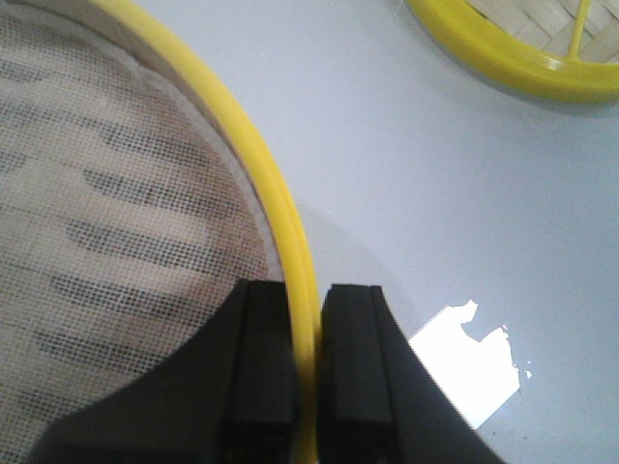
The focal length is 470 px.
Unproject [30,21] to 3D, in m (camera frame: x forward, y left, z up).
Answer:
(0.159, 0.093, 0.063)

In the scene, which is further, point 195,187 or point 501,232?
point 501,232

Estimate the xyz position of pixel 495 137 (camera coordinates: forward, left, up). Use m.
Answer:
(0.251, -0.097, 0.038)

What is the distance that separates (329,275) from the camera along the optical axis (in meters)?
0.226

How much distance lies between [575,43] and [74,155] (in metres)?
0.250

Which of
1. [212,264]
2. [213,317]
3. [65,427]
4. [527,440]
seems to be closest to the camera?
[65,427]

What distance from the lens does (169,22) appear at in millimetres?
244

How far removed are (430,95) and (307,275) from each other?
0.596ft

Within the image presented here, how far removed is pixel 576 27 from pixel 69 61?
0.816ft

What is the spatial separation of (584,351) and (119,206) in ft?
0.724

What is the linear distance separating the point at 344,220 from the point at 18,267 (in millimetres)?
137

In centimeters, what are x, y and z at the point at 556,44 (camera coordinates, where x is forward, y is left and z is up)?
(26.2, -13.5, 9.1)

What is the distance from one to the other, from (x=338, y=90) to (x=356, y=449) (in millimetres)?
200

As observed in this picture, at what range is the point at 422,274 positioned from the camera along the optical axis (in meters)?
0.231

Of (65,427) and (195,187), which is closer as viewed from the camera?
(65,427)

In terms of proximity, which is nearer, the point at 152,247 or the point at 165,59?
the point at 165,59

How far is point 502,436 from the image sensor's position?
0.719 feet

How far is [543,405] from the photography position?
0.224 metres

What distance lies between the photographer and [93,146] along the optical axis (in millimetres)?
158

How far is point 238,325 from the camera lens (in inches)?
3.64

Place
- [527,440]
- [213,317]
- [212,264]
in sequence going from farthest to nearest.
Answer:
[527,440] > [212,264] > [213,317]

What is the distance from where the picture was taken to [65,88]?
0.160m

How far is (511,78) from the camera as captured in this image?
254 mm
